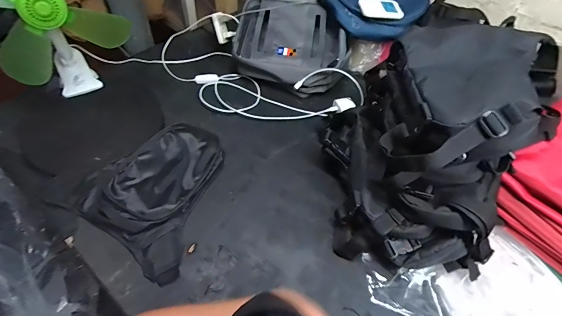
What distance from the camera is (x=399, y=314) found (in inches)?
20.05

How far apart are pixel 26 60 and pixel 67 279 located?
0.502 m

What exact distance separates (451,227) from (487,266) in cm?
15.7

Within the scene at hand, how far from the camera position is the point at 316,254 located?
0.572 metres

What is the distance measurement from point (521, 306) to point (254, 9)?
0.871m

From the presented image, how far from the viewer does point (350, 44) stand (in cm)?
86.6

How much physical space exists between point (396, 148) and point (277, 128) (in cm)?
33.8

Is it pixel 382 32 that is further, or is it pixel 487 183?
pixel 382 32

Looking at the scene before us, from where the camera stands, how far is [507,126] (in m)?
0.384

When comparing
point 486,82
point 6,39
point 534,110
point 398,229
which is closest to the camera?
point 534,110

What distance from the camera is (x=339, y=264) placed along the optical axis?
1.839 ft

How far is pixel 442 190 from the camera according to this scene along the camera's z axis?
0.495 m

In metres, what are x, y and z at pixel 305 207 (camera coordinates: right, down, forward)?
(0.050, 0.100, 0.640)

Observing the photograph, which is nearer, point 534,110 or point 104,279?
point 534,110

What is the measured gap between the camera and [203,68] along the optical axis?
2.808 feet

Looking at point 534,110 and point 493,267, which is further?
point 493,267

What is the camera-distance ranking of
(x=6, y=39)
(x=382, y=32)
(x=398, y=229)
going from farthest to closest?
(x=382, y=32) > (x=6, y=39) > (x=398, y=229)

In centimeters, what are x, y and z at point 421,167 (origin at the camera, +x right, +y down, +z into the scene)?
(18.6, 1.3, 41.5)

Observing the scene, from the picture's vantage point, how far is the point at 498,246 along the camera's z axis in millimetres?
579

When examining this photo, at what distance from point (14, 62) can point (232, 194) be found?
1.850ft

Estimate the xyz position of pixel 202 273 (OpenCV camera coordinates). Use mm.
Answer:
(-132, 195, 529)

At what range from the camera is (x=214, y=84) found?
83.3 centimetres

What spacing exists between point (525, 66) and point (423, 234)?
0.985 ft
